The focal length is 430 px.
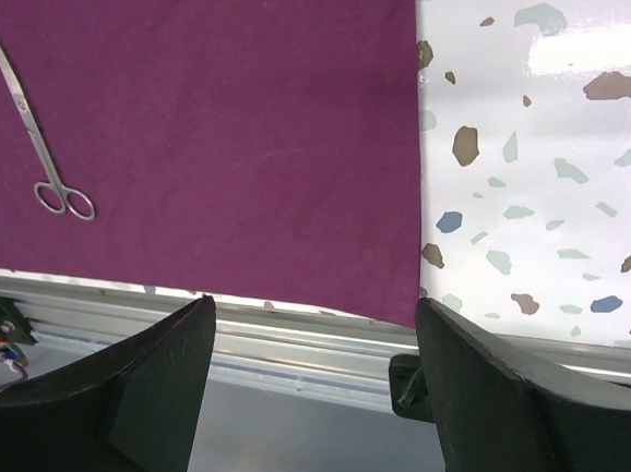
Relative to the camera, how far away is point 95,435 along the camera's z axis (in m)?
0.067

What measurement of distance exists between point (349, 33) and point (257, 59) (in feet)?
0.158

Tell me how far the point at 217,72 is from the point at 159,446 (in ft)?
0.604

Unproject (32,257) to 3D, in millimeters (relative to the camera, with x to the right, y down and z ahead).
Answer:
(-257, 20, 388)

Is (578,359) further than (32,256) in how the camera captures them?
No

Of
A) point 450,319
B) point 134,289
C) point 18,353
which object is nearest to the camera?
point 450,319

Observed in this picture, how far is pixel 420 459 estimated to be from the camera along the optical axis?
0.389 metres

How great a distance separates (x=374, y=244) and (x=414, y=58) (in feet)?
0.351

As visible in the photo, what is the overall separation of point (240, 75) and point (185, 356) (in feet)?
0.512

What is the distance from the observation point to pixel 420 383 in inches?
12.53

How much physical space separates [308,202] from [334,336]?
4.76 inches

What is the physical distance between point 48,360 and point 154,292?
0.265 meters

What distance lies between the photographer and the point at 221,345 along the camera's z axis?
38.0cm

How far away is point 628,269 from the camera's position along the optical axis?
219mm

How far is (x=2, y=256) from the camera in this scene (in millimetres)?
403

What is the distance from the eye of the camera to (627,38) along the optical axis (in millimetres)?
163

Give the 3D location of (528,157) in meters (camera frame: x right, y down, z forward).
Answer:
(0.100, -0.037, 0.201)

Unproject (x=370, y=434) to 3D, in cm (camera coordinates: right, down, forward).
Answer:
(5.1, 18.4, 39.0)

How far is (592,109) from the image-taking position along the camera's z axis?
18.1 centimetres

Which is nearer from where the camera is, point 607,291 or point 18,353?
point 607,291

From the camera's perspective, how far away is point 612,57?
0.168m

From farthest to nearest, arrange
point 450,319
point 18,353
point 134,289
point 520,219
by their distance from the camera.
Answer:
1. point 18,353
2. point 134,289
3. point 520,219
4. point 450,319

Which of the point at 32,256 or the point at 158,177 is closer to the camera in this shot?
the point at 158,177
